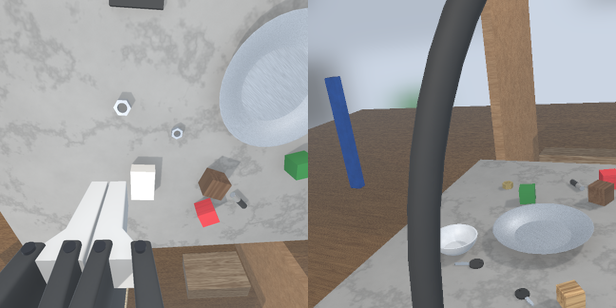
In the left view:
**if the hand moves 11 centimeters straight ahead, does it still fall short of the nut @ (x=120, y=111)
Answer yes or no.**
yes

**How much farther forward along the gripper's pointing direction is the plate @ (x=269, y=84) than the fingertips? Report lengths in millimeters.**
226 millimeters

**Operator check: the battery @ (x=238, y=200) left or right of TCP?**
right

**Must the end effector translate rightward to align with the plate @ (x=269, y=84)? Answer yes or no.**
yes

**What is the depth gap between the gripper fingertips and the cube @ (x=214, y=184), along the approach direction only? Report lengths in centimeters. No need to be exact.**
19 centimeters

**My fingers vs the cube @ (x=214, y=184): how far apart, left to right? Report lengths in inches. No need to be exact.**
right 6 inches

